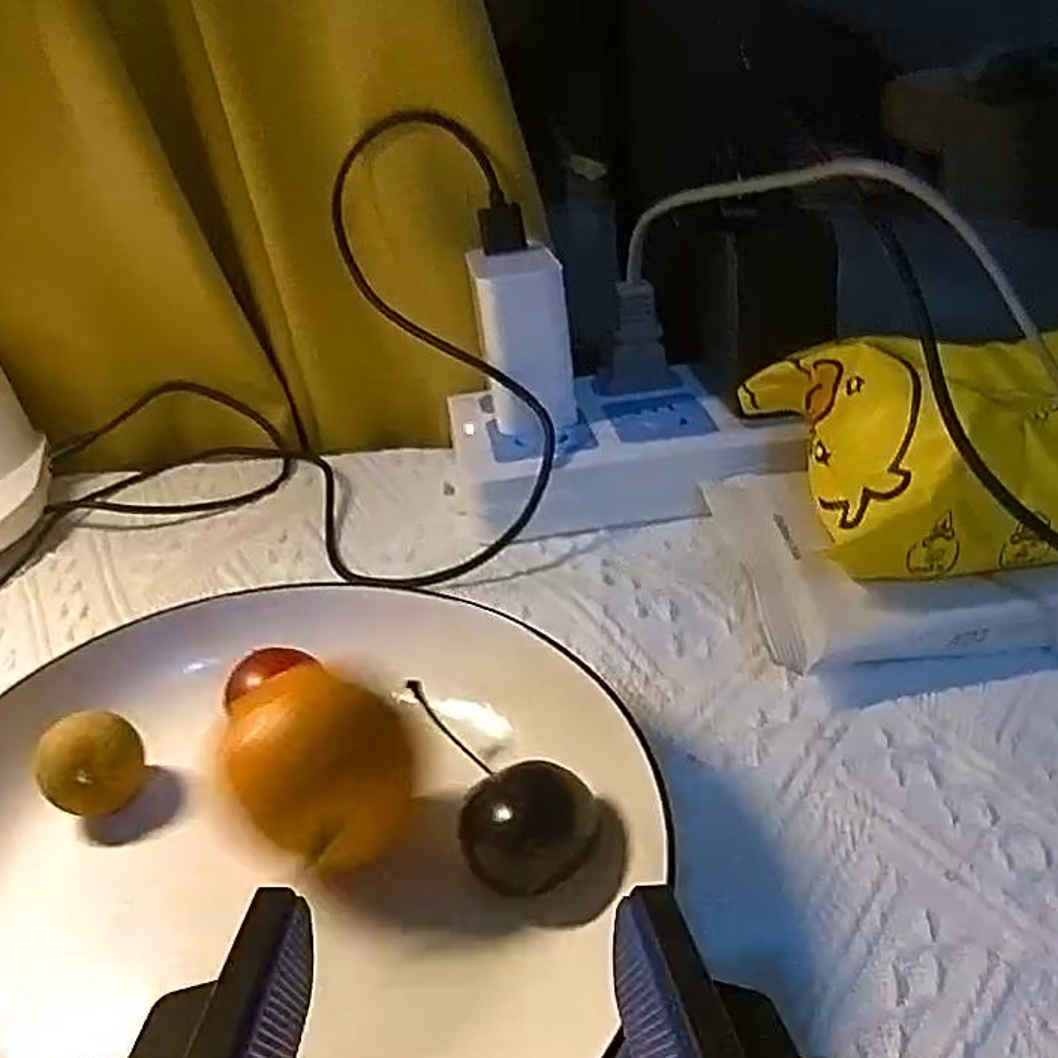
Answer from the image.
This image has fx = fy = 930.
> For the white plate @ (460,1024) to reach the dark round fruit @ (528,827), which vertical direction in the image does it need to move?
up
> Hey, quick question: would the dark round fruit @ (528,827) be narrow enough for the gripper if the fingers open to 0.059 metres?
Yep.
